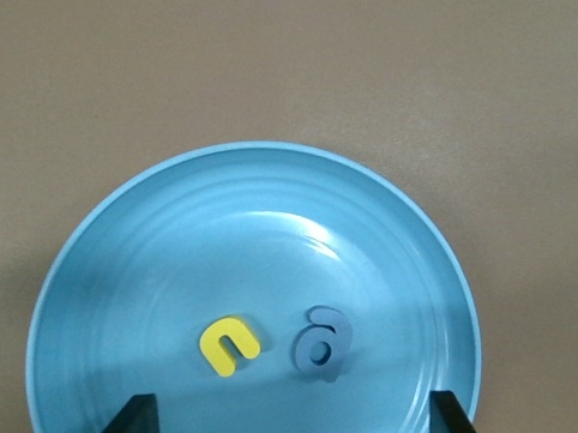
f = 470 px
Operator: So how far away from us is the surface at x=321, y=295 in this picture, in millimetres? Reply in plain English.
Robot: The surface at x=321, y=295 appears at a camera distance of 221 millimetres.
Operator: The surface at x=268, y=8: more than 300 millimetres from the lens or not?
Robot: No.
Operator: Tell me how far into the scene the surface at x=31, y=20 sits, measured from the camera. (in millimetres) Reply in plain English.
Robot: The surface at x=31, y=20 sits 228 millimetres from the camera.
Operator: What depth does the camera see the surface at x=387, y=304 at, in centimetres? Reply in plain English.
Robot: The z-distance from the camera to the surface at x=387, y=304 is 22.0 centimetres.
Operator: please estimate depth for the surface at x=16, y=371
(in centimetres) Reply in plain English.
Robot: Measured from the camera, the surface at x=16, y=371 is 22.5 centimetres away.
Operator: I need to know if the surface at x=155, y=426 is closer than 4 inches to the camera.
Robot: No.
